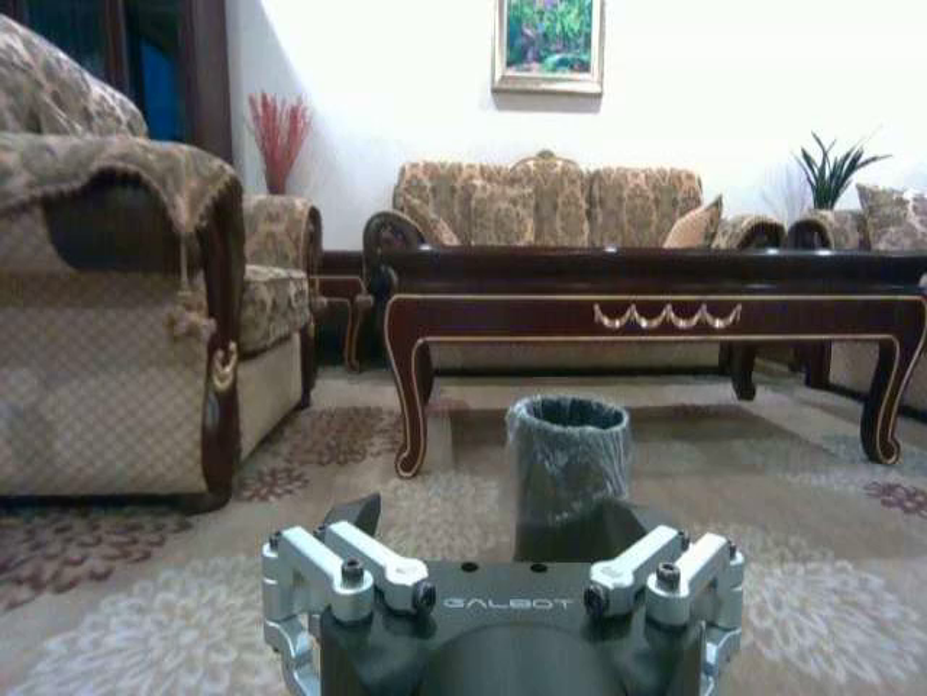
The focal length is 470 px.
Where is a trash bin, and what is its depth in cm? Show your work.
Location: (568, 441)
Edge pixels: (516, 481), (627, 474)
Size in pixels = sqrt((627 - 516)^2 + (481 - 474)^2) = 111 px
True size: about 20.2 cm
Depth = focal length * true size / size in pixels = 470 * 20.2 / 111 = 85.5 cm
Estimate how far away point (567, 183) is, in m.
3.05
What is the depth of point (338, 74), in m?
3.14
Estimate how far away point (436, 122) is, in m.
3.21
